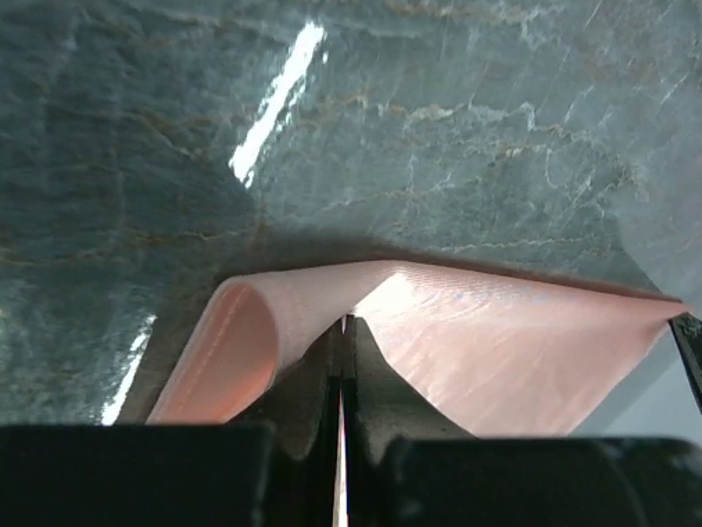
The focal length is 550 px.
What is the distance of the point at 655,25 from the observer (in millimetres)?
147

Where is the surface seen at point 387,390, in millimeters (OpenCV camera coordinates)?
(6, 22, 96)

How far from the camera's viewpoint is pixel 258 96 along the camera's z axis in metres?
0.09

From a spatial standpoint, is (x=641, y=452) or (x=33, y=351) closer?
(x=641, y=452)

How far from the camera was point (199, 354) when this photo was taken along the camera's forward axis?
0.12 meters

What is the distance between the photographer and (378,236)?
0.14 metres

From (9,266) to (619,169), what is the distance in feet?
0.63

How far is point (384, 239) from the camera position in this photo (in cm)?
13.9

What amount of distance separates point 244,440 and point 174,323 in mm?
85

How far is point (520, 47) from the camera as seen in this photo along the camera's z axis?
12.1 cm

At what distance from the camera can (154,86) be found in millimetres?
79

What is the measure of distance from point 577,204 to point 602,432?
0.71 meters

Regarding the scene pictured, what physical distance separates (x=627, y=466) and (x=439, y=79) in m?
0.09

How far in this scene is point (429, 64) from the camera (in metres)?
0.11

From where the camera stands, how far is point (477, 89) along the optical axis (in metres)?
0.12

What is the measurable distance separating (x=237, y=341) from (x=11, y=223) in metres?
0.06

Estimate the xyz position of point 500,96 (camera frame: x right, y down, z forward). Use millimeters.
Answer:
(35, -39, 128)

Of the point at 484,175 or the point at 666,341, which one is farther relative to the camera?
the point at 666,341

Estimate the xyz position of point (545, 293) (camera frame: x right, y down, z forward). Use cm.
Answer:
(8.3, 1.3, 23.2)

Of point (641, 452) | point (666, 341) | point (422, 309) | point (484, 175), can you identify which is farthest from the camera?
point (666, 341)

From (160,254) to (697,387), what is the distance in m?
0.46

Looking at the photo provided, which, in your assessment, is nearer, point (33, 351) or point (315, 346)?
point (33, 351)

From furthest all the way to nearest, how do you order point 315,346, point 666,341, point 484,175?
1. point 666,341
2. point 484,175
3. point 315,346
